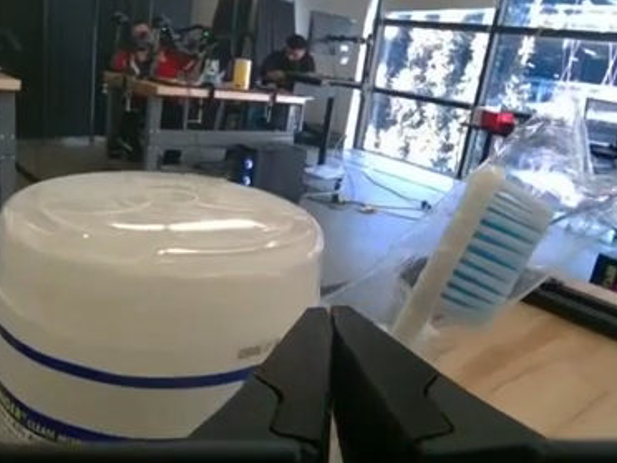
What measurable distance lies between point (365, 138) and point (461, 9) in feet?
5.243

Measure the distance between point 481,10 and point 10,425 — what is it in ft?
18.448

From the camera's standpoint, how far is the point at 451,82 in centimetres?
530.2

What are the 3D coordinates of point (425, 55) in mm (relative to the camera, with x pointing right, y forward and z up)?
(1180, 5475, 1786)

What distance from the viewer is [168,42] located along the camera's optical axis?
3664 mm

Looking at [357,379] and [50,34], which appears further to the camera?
[50,34]

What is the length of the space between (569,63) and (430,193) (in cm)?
160.2

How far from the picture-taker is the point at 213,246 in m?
0.144

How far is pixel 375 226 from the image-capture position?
4089 millimetres

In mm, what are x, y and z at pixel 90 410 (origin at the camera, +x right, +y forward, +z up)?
(-59, 142, -48)

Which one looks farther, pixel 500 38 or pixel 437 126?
pixel 437 126

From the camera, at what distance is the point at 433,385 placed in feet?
0.237

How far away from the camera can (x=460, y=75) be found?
17.207ft

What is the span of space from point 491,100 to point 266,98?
246.3 cm

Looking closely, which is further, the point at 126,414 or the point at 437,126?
the point at 437,126

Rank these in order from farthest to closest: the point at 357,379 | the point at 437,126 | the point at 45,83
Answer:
the point at 437,126, the point at 45,83, the point at 357,379

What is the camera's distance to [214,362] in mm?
143

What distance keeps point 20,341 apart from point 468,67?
551.9cm

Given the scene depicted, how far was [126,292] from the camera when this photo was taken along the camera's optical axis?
0.134m

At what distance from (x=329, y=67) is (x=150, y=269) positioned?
514.1cm

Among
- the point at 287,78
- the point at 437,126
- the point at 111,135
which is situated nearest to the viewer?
the point at 111,135

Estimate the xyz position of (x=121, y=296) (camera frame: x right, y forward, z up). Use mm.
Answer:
(-47, 134, -16)

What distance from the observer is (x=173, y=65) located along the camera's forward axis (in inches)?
144.34
